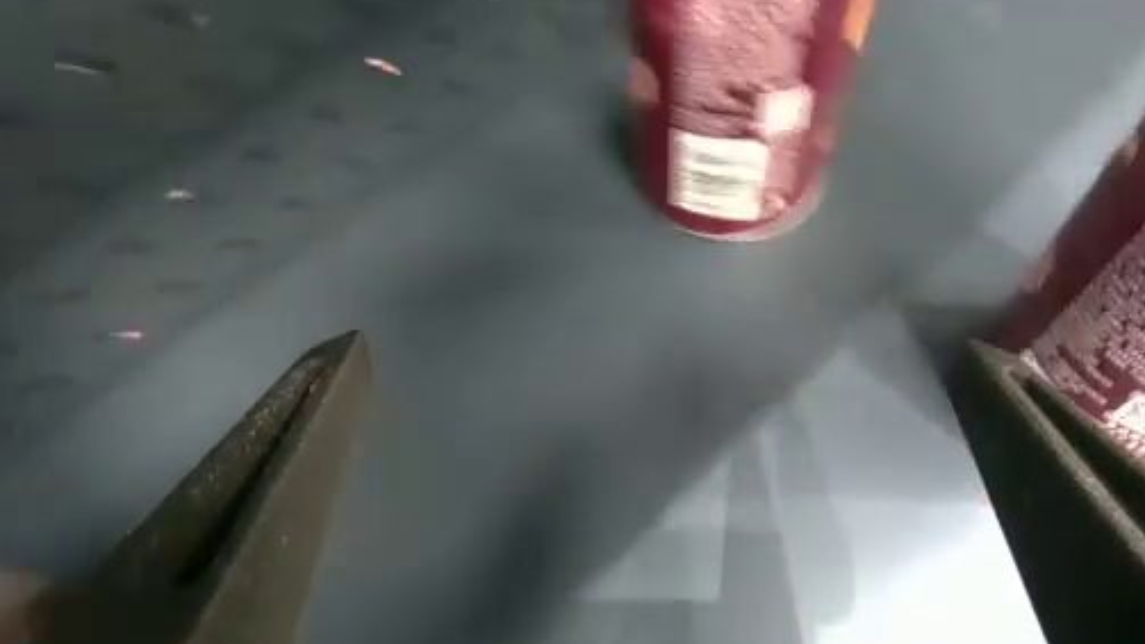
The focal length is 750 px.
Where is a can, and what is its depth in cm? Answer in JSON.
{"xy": [745, 48], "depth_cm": 19.2}
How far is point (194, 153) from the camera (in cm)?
22.6
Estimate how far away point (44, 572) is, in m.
0.23
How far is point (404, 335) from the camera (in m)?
0.25
